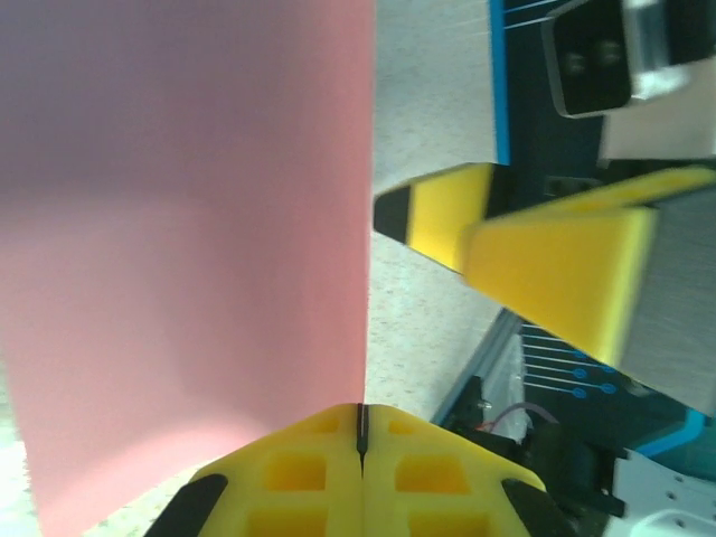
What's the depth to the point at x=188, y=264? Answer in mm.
Somewhere near 180mm.
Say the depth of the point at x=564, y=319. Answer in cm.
About 9.8cm.
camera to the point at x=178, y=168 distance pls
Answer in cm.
It's about 17.5cm away.
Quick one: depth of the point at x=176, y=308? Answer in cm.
Roughly 17.7cm.
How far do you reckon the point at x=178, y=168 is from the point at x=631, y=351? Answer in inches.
Around 6.5in.
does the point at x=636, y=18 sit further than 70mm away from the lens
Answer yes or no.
yes
